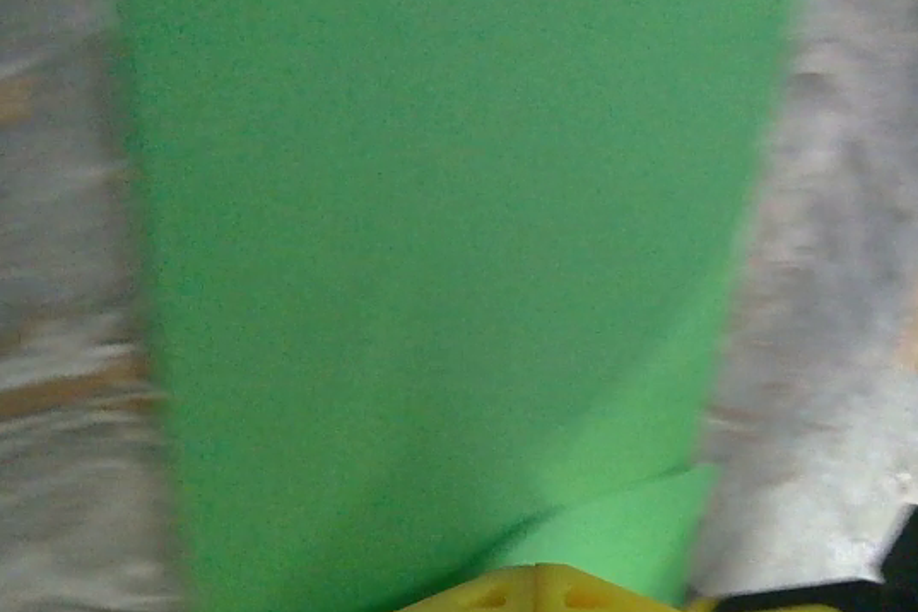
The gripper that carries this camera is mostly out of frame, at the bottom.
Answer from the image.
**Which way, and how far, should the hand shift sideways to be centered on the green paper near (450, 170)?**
Around 1 cm to the left.

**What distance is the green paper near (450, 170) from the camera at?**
Maybe 7 cm.

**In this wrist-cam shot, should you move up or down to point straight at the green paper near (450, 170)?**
Go up.

